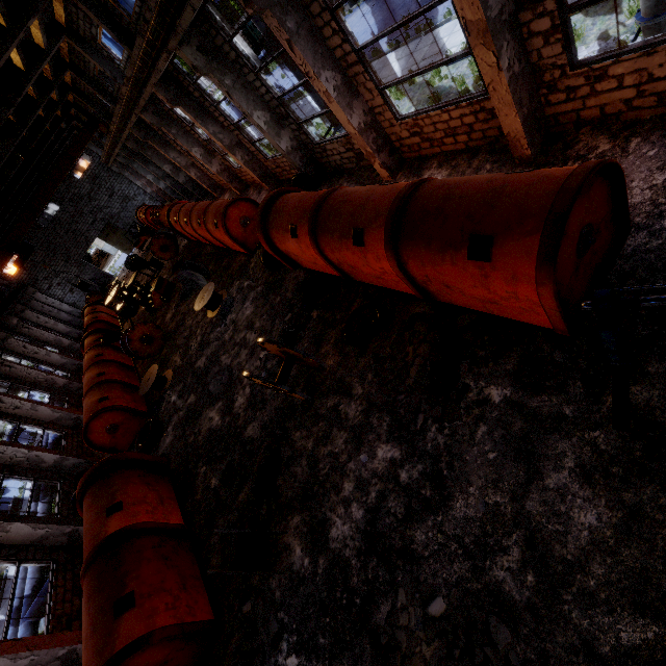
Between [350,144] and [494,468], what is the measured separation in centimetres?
1118

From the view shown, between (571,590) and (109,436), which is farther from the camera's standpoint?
(109,436)

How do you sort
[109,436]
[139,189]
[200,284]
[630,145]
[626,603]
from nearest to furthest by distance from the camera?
[626,603] < [630,145] < [109,436] < [200,284] < [139,189]

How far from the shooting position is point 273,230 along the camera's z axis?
1091 centimetres

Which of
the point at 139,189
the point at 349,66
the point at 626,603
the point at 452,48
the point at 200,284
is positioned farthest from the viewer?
the point at 139,189

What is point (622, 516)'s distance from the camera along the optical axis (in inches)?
167

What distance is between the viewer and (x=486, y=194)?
205 inches

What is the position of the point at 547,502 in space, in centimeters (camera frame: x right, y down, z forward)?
(309, 243, 479)

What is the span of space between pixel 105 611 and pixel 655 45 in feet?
48.0

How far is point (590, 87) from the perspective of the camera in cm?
630

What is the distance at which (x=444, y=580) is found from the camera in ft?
17.0

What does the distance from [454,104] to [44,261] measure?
45.8m

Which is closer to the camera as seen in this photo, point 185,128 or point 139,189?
point 185,128

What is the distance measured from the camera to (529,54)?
20.9ft

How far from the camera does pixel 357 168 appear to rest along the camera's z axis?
42.4 ft

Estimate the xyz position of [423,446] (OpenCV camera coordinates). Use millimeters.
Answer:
(1718, 2175, 6355)

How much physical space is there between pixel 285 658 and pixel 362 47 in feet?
43.8

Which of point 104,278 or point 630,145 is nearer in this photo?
point 630,145

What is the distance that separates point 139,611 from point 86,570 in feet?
7.79

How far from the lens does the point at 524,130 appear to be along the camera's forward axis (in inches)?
274

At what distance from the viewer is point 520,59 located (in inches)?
247

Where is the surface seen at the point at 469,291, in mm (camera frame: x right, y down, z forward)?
(2520, -757, 6133)

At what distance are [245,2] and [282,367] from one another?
842 centimetres
